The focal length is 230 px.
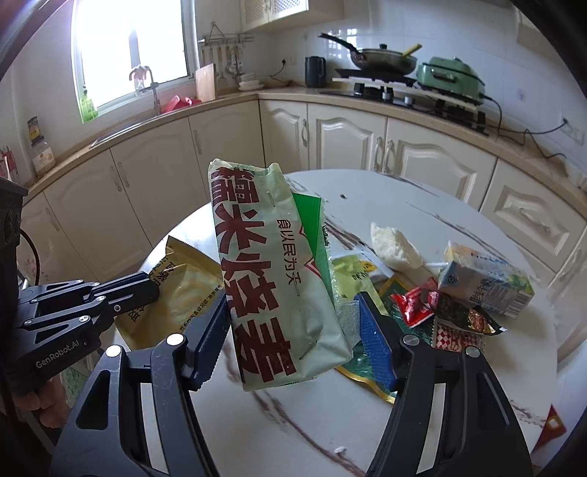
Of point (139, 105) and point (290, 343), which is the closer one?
point (290, 343)

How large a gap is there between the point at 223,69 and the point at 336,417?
1.971m

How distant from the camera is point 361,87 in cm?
87.1

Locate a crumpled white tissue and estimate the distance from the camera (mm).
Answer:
(396, 246), 209 mm

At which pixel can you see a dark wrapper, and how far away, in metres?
(463,315), 0.158 metres

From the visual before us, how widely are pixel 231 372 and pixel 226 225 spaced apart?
0.130 m

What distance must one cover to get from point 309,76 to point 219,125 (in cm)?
71.2

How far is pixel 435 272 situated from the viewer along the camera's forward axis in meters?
0.224

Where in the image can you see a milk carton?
(484, 286)

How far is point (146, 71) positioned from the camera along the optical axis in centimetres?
93.0

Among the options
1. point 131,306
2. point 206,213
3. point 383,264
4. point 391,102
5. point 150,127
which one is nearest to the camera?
point 131,306

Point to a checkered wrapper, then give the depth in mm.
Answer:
(455, 337), 149 mm

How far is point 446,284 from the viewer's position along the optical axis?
0.605 feet

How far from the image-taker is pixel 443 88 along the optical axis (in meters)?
0.516

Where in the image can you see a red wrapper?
(414, 304)

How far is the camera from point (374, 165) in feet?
2.713

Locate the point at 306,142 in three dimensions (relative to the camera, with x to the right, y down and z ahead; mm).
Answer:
(79, -468, 1066)

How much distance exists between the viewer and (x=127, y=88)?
105.0 centimetres

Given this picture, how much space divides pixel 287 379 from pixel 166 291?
107mm

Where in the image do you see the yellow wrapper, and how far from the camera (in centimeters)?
[186, 282], 15.5 centimeters

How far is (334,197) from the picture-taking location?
0.349 m

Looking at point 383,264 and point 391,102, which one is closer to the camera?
point 383,264

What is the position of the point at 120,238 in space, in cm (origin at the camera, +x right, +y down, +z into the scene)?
(-95.1, 1.1, 101.8)
